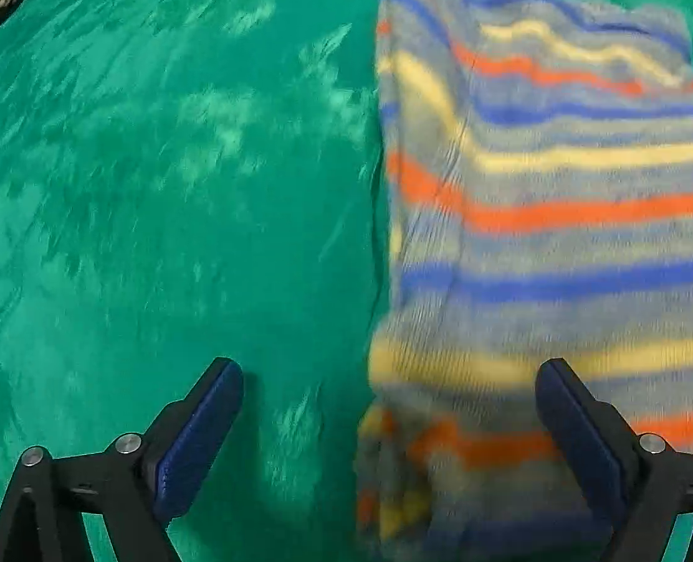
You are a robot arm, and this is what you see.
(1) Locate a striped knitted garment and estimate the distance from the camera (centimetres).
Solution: <573, 229>, 12 centimeters
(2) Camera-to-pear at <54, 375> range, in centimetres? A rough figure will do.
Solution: I can't see the pear here.
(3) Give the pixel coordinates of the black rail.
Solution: I don't see the black rail anywhere in the frame.
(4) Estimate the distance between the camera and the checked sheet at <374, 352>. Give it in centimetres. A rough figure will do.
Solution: I don't see a checked sheet.
